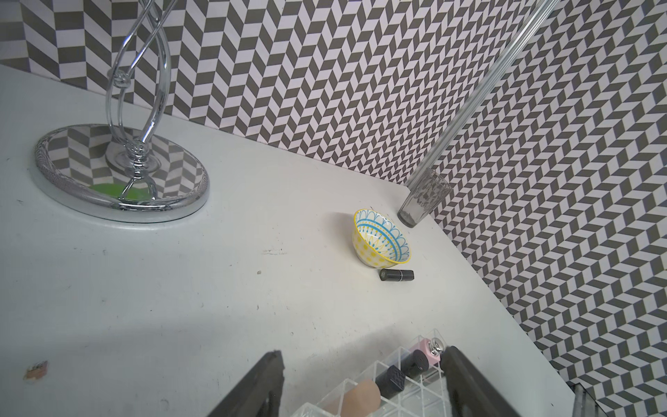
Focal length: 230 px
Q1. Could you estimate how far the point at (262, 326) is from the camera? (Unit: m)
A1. 0.251 meters

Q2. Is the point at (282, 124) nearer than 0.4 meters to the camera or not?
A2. No

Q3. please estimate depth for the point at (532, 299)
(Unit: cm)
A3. 63.7 centimeters

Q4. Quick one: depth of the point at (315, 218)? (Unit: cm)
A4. 43.7 centimeters

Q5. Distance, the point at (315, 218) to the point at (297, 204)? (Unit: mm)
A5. 41 millimeters

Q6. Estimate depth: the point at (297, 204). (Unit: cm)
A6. 43.3 centimeters

